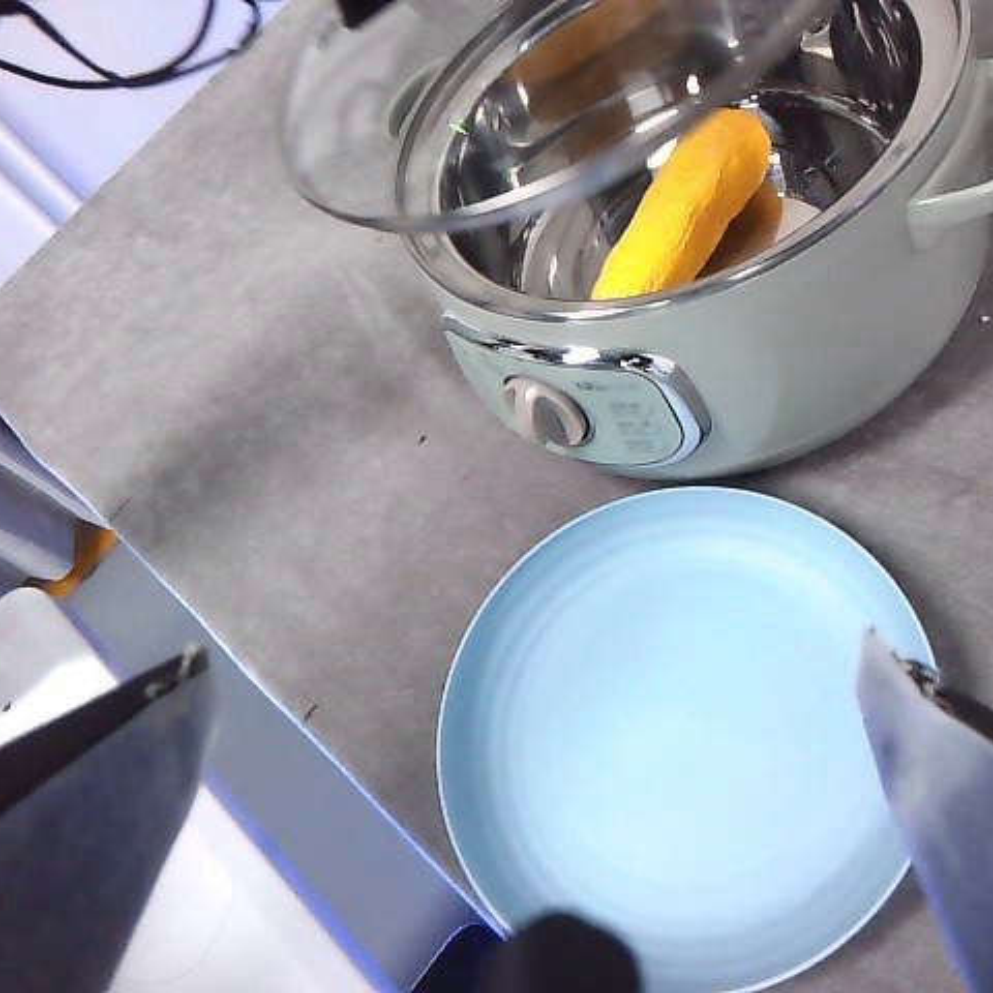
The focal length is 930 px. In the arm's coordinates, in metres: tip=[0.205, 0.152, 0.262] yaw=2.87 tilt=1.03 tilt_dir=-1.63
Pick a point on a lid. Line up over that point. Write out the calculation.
Lid: at (491, 125)
Going straight down, the gripper lands at: (768, 958)
Error right in the picture ≈ -0.073 m
Error up in the picture ≈ 0.355 m
Picture right, in the arm's axes = (cos(yaw), sin(yaw)) = (cos(2.87), sin(2.87)) = (-0.963, 0.268)
Picture up, in the arm's axes = (-sin(yaw), cos(yaw)) = (-0.268, -0.963)
Move = error right * picture right + error up * picture up = -0.073 * (-0.963, 0.268) + 0.355 * (-0.268, -0.963) = (-0.025, -0.361) m
Goal = tip + move = (0.205, 0.152) + (-0.025, -0.361) = (0.180, -0.209) m
Length of the move = sqrt((-0.025)^2 + (-0.361)^2) = 0.362 m
Lined up to begin with (within 0.02 m)? 0.362 >= 0.02, so no
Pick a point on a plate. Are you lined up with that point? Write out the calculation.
Plate: at (685, 725)
Going straight down, the gripper lands at: (768, 958)
Error right in the picture ≈ -0.022 m
Error up in the picture ≈ 0.087 m
Picture right, in the arm's axes = (cos(yaw), sin(yaw)) = (cos(2.87), sin(2.87)) = (-0.963, 0.268)
Picture up, in the arm's axes = (-sin(yaw), cos(yaw)) = (-0.268, -0.963)
Move = error right * picture right + error up * picture up = -0.022 * (-0.963, 0.268) + 0.087 * (-0.268, -0.963) = (-0.002, -0.090) m
Goal = tip + move = (0.205, 0.152) + (-0.002, -0.090) = (0.203, 0.062) m
Length of the move = sqrt((-0.002)^2 + (-0.090)^2) = 0.090 m
Lined up (within 0.02 m)? 0.090 >= 0.02, so no
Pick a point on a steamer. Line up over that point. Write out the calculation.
Steamer: at (778, 352)
Going straight down, the gripper lands at: (768, 958)
Error right in the picture ≈ 0.041 m
Error up in the picture ≈ 0.190 m
Picture right, in the arm's axes = (cos(yaw), sin(yaw)) = (cos(2.87), sin(2.87)) = (-0.963, 0.268)
Picture up, in the arm's axes = (-sin(yaw), cos(yaw)) = (-0.268, -0.963)
Move = error right * picture right + error up * picture up = 0.041 * (-0.963, 0.268) + 0.190 * (-0.268, -0.963) = (-0.090, -0.172) m
Goal = tip + move = (0.205, 0.152) + (-0.090, -0.172) = (0.115, -0.020) m
Length of the move = sqrt((-0.090)^2 + (-0.172)^2) = 0.194 m
Lined up to begin with (within 0.02 m)? 0.194 >= 0.02, so no
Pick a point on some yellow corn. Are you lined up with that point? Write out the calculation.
Yellow corn: at (685, 207)
Going straight down, the gripper lands at: (768, 958)
Error right in the picture ≈ 0.012 m, ignoring height (the point only appears left of the landing spot because of the viewpoint)
Error up in the picture ≈ 0.291 m
Picture right, in the arm's axes = (cos(yaw), sin(yaw)) = (cos(2.87), sin(2.87)) = (-0.963, 0.268)
Picture up, in the arm's axes = (-sin(yaw), cos(yaw)) = (-0.268, -0.963)
Move = error right * picture right + error up * picture up = 0.012 * (-0.963, 0.268) + 0.291 * (-0.268, -0.963) = (-0.090, -0.277) m
Goal = tip + move = (0.205, 0.152) + (-0.090, -0.277) = (0.115, -0.125) m
Length of the move = sqrt((-0.090)^2 + (-0.277)^2) = 0.291 m
Lined up (within 0.02 m)? 0.291 >= 0.02, so no
